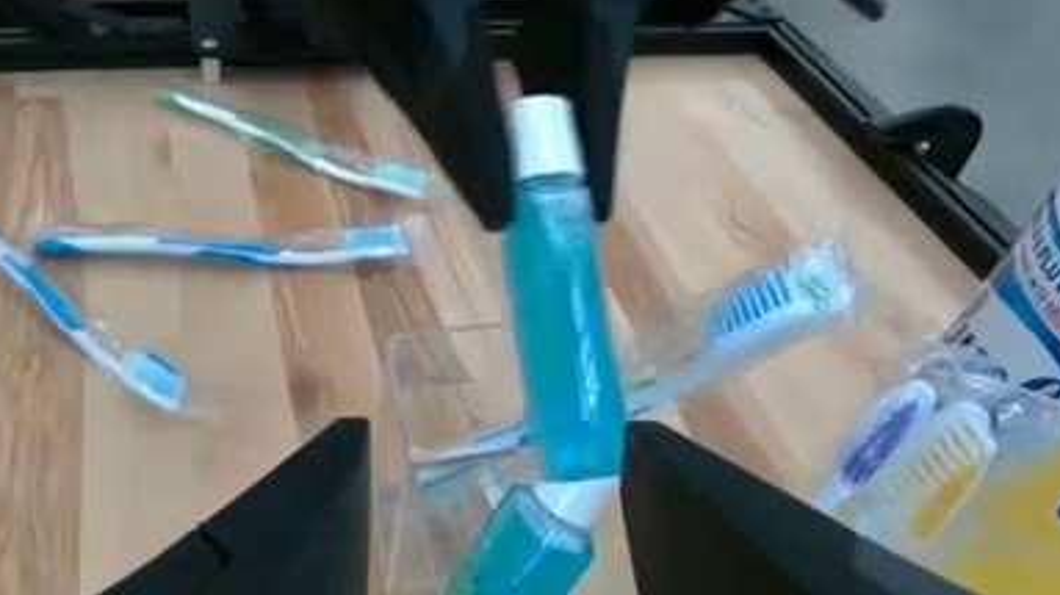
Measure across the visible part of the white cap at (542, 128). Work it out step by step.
Real span: about 1.9 cm
Endpoints: (538, 95), (549, 172)
Apparent span = sqrt((549 - 538)^2 + (172 - 95)^2) = 78 px
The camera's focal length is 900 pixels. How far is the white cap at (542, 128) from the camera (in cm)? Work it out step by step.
Distance = focal length * real span / apparent span = 900 * 1.9 / 78 = 21.9 cm
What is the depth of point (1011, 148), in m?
2.453
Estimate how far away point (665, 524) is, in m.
0.090
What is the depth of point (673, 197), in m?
0.540
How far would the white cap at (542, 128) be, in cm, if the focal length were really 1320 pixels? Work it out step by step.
Distance = focal length * real span / apparent span = 1320 * 1.9 / 78 = 32.2 cm
